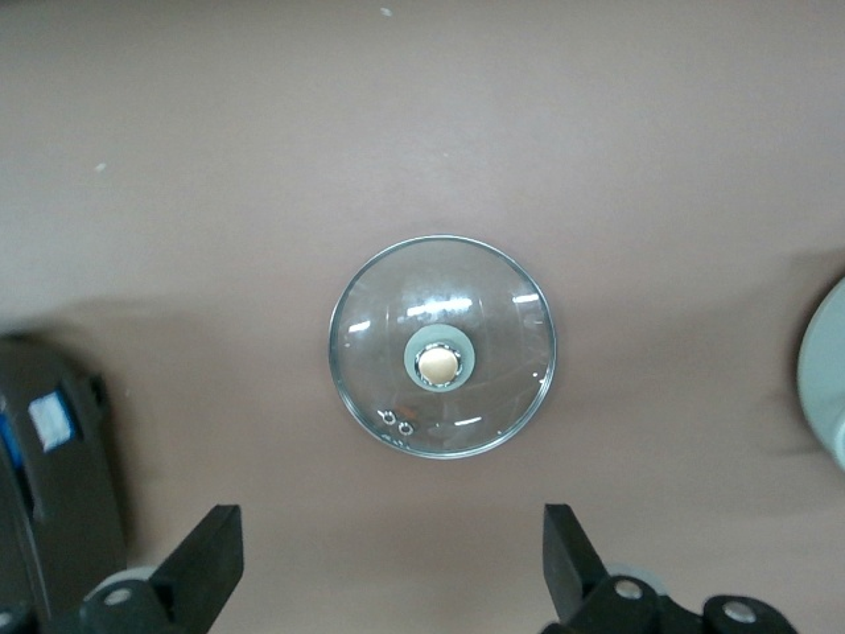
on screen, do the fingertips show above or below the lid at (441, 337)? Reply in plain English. In the photo, the fingertips are below the lid at (441, 337).
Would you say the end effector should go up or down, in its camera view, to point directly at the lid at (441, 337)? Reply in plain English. Direction: up.
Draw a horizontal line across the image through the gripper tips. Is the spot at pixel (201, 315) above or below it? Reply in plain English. In the image, the spot at pixel (201, 315) is above the gripper tips.
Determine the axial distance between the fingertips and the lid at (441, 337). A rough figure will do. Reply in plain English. 36 cm.
